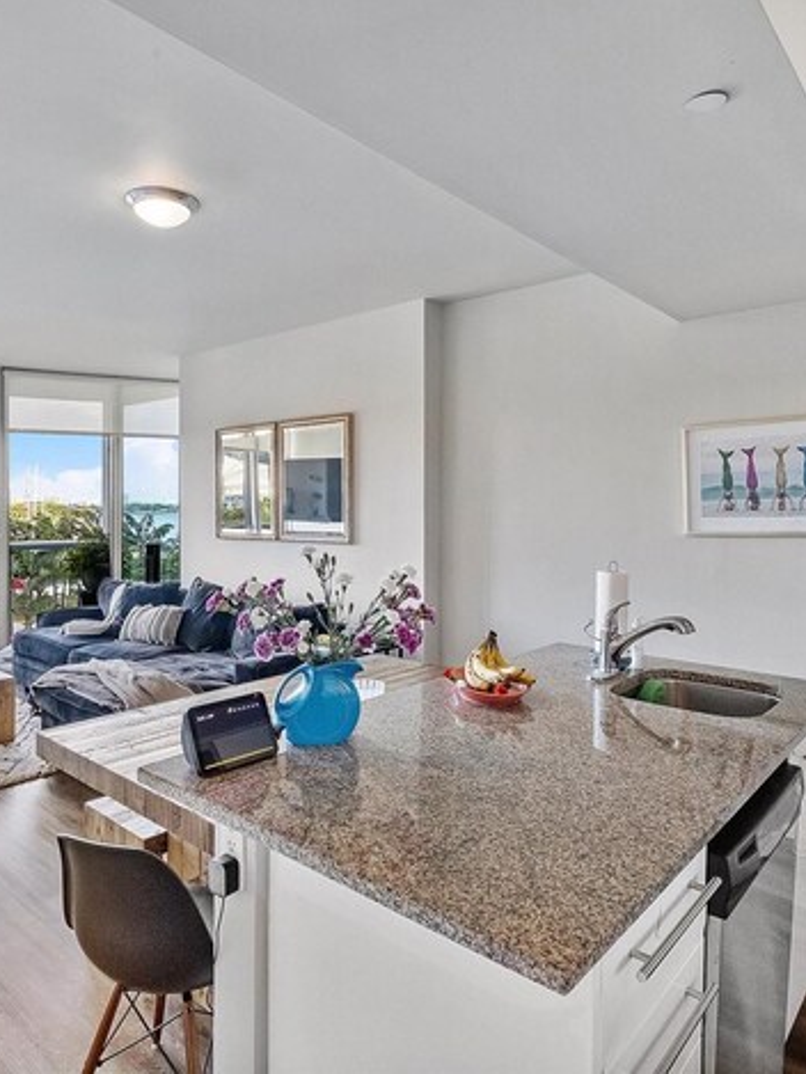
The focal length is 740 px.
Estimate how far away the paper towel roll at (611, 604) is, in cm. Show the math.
Edges: (612, 561), (609, 631)
Real size ~ 20.5 cm
Apparent size = sqrt((612 - 609)**2 + (631 - 561)**2) = 70 px
Depth = focal length * real size / apparent size = 740 * 20.5 / 70 = 216.7 cm
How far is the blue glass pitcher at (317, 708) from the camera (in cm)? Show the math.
Edges: (272, 703), (361, 703)
Real size ~ 18.4 cm
Apparent size = 361 - 272 = 89 px
Depth = focal length * real size / apparent size = 740 * 18.4 / 89 = 153.0 cm
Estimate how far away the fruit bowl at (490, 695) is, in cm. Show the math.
Edges: (455, 689), (527, 693)
Real size ~ 18.1 cm
Apparent size = sqrt((527 - 455)**2 + (693 - 689)**2) = 72 px
Depth = focal length * real size / apparent size = 740 * 18.1 / 72 = 186.0 cm
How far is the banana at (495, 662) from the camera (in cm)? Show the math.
Edges: (487, 632), (531, 685)
Real size ~ 17.8 cm
Apparent size = sqrt((531 - 487)**2 + (685 - 632)**2) = 69 px
Depth = focal length * real size / apparent size = 740 * 17.8 / 69 = 190.9 cm
